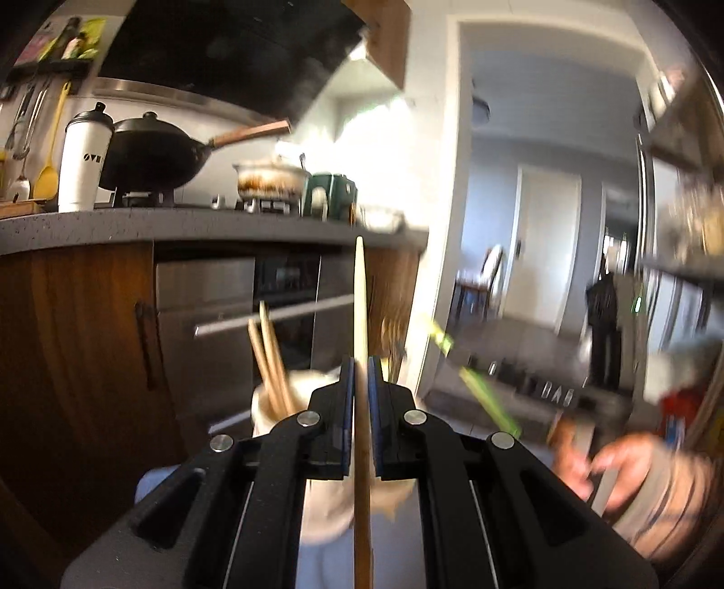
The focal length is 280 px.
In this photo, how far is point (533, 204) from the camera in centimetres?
306.4

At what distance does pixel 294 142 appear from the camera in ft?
3.765

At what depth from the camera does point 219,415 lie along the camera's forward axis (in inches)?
19.65

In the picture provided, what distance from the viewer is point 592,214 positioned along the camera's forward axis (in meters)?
2.555

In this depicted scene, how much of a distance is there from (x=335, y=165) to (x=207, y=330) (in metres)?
1.232

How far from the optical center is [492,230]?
3.314 metres

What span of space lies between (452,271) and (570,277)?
2786 millimetres

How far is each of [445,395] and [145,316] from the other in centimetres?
144.8

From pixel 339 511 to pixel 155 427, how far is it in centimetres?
40.8

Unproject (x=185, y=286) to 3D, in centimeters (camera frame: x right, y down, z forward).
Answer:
(-28.7, -1.8, 39.9)

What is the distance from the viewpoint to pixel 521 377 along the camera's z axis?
150 mm

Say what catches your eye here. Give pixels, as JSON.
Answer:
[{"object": "pale wooden chopstick", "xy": [361, 299]}]

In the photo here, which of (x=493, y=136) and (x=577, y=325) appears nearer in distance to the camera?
(x=577, y=325)

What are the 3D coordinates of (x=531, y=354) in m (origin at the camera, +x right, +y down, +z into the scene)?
(1.608, 0.527, 2.189)

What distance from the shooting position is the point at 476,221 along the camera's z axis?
340.7cm

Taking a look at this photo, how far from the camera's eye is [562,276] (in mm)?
2967

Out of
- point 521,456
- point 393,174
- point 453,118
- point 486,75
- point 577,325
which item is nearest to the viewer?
point 521,456

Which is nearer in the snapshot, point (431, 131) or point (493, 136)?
point (431, 131)
